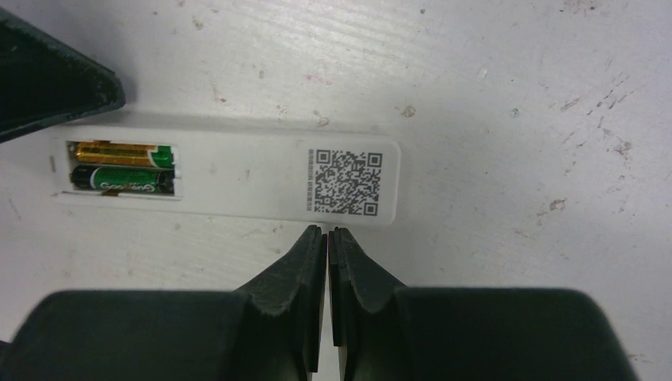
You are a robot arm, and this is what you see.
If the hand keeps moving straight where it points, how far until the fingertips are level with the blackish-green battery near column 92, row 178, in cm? 1.5 cm.
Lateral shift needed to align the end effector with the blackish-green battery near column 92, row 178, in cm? Left 10.0 cm.
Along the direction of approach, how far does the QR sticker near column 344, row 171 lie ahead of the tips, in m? 0.009 m.
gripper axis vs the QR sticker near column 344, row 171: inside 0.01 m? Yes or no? No.
